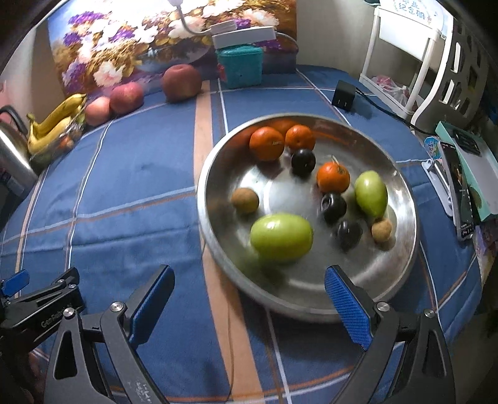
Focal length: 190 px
(1) What's the grasp width for the green fruit? Give it in centimeters.
Solution: 5.1 centimetres.
(2) distance from the green fruit at [281, 238] to the tray at [401, 199]? Give it in centimeters.
Solution: 16.0 centimetres.
(3) Depth estimate for the tray, please. Give it in centimeters.
Solution: 16.7 centimetres.
